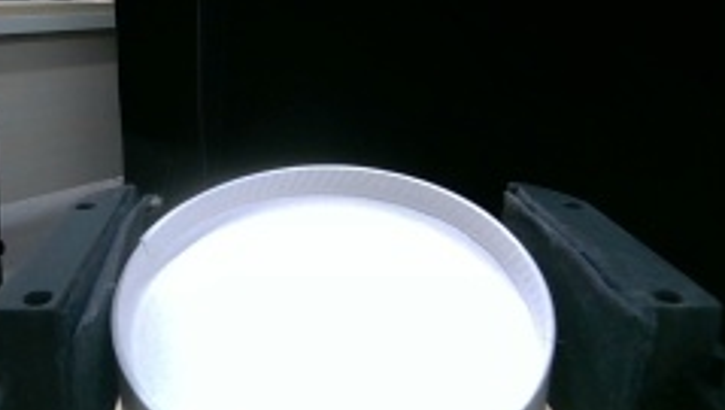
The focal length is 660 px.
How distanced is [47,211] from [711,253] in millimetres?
1467

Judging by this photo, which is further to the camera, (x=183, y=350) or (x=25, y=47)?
(x=25, y=47)

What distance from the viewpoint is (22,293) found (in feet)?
0.220

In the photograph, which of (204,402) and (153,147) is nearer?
(204,402)

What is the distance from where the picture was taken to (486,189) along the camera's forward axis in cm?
124.7

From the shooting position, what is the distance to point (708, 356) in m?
0.076

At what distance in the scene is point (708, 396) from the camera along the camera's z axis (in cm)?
7.4

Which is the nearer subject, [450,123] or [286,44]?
[450,123]

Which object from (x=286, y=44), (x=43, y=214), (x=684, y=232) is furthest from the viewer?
(x=43, y=214)

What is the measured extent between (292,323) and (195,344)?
0.012m

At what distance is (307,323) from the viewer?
8.0 centimetres

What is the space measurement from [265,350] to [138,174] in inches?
58.04

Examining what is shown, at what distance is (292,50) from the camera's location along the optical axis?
4.705 feet

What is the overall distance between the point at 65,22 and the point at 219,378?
5.397ft

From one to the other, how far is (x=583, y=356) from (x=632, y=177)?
1086mm

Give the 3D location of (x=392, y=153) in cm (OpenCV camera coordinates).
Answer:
(5.5, -10.4, 134.9)

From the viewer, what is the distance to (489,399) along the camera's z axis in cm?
7.3

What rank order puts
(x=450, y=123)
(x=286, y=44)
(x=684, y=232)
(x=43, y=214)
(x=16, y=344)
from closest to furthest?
1. (x=16, y=344)
2. (x=684, y=232)
3. (x=450, y=123)
4. (x=286, y=44)
5. (x=43, y=214)

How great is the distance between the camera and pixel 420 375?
2.95 inches

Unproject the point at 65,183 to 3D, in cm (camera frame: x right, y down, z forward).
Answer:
(-79.5, -5.6, 166.2)

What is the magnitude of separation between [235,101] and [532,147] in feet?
2.323

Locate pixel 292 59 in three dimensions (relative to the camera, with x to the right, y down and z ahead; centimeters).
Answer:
(-15.7, -32.1, 144.0)

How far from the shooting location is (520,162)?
1199mm
